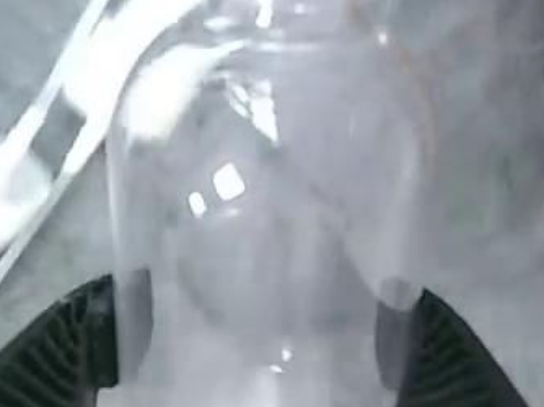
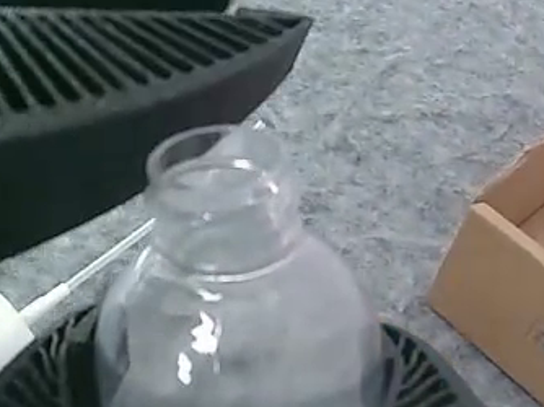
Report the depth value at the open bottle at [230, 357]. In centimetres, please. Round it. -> 11 cm
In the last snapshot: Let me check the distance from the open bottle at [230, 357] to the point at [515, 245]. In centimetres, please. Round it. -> 13 cm
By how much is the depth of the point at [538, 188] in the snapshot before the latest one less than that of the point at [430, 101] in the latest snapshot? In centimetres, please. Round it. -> 14 cm
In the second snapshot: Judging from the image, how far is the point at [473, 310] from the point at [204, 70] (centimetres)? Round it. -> 17 cm
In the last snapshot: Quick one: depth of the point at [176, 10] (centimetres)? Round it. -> 13 cm
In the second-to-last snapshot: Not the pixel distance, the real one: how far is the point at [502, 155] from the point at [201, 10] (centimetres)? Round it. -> 8 cm
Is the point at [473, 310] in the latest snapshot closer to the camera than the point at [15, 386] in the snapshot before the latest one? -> no
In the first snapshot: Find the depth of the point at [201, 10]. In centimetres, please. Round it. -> 16 cm
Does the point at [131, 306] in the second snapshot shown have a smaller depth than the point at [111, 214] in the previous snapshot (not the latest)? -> yes
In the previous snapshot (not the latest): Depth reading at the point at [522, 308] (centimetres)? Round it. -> 20 cm
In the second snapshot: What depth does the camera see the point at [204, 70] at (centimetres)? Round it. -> 10 cm
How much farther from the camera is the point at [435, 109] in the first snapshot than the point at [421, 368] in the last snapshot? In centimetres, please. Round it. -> 7 cm
